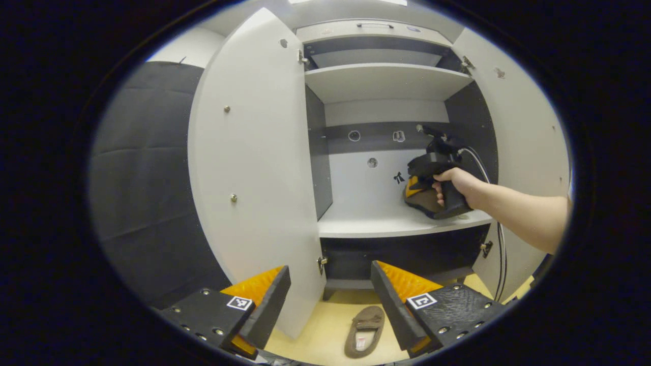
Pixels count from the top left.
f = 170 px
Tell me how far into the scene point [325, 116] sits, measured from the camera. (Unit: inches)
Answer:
22.5 inches
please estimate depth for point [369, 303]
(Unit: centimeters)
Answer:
40.1 centimeters
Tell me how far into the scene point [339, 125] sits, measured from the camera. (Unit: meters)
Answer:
0.569 meters
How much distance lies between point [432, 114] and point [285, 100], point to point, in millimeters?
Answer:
553 millimeters
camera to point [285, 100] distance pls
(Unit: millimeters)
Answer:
230 millimeters
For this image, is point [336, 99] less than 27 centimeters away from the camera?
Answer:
no
